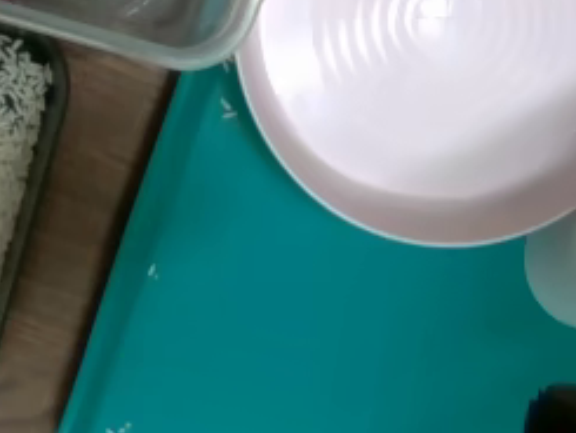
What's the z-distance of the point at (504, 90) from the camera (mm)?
about 340 mm

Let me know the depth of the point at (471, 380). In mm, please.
about 371 mm

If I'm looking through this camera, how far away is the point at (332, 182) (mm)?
about 325 mm

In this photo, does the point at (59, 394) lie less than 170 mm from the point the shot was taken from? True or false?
false

